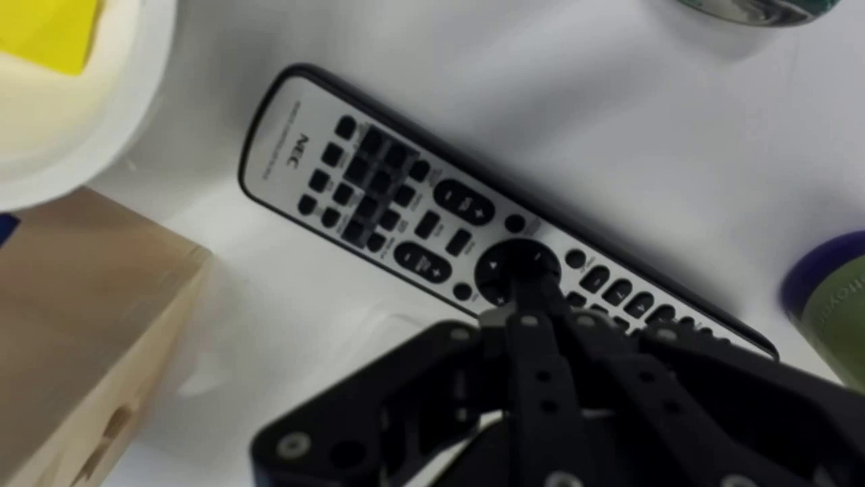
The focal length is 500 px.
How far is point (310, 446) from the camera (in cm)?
8.5
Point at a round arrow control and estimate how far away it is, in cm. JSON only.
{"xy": [521, 256], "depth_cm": 16.7}
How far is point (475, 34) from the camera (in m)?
0.152
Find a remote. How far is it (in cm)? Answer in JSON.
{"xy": [347, 170], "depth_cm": 15.6}
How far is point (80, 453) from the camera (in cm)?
15.8
